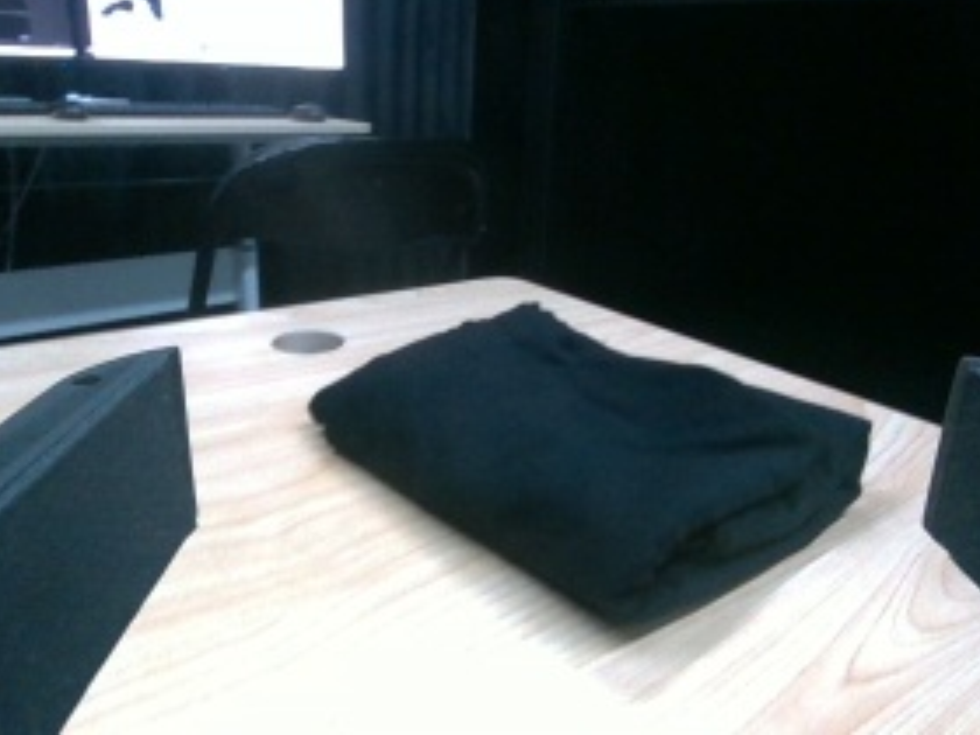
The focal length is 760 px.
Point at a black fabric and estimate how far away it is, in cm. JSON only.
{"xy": [645, 477], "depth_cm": 28.8}
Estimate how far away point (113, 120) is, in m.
1.474
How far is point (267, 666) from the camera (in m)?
0.237
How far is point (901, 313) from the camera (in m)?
1.087
